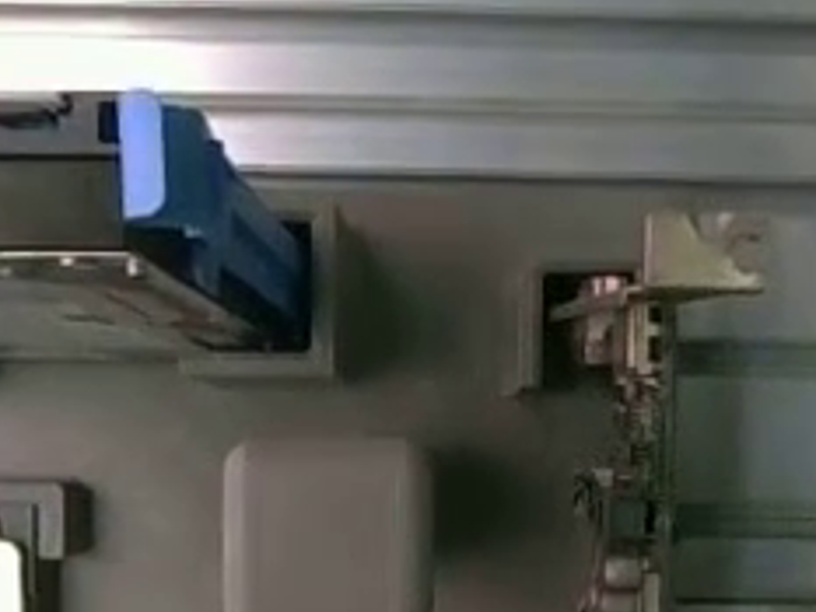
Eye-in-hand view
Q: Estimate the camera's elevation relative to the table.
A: The camera is at 33.9 cm.
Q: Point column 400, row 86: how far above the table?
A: Its height is 0.0 cm.
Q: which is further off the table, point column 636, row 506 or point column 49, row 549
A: It's point column 636, row 506.
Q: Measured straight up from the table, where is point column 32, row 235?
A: Its height is 15.6 cm.
